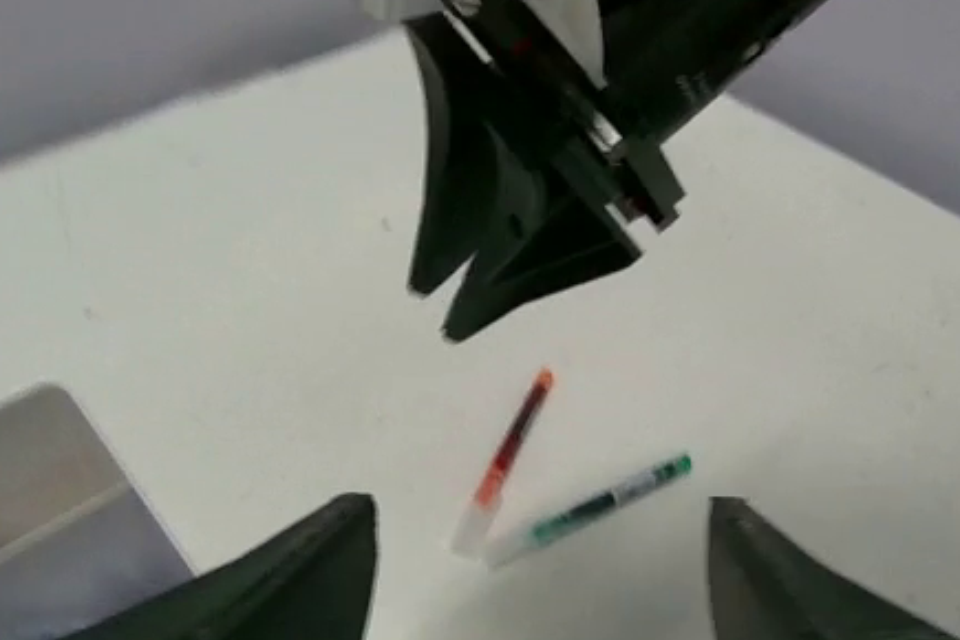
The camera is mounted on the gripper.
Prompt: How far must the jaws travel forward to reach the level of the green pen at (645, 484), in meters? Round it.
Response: 0.21 meters from the fingertips.

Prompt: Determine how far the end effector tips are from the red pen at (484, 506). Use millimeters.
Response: 344 millimeters, roughly.

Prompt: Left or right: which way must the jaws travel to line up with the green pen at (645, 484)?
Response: The answer is right.

